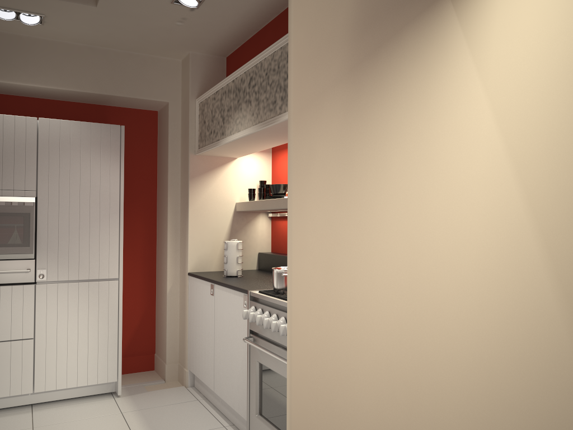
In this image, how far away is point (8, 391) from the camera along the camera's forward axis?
374cm

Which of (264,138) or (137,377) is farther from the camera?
(137,377)

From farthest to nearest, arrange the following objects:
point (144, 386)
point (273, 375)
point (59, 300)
point (144, 386) → point (59, 300) → point (273, 375)

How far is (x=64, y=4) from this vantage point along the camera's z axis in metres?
3.53

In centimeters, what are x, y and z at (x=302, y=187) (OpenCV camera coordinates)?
(1, -2, 33)

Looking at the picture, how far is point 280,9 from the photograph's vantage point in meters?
3.61

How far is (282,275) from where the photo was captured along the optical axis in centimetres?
307

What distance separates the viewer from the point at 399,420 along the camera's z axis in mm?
245

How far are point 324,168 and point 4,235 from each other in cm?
404

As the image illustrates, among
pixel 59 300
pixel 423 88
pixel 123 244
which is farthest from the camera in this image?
pixel 123 244

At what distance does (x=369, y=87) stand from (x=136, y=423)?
3865 millimetres

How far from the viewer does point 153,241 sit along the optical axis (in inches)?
197

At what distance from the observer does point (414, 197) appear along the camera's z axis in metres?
0.24

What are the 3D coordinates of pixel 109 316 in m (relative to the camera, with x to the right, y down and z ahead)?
(-1.46, 0.86, 4.09)

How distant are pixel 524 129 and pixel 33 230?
4164mm

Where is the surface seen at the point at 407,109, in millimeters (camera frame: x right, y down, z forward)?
(59, -50, 244)

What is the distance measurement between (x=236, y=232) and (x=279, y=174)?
67 cm

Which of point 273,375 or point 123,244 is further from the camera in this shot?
point 123,244

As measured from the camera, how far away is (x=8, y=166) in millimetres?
3771

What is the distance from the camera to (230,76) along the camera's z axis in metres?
3.75

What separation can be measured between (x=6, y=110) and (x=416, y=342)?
499 cm

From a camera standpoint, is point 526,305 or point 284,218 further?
point 284,218
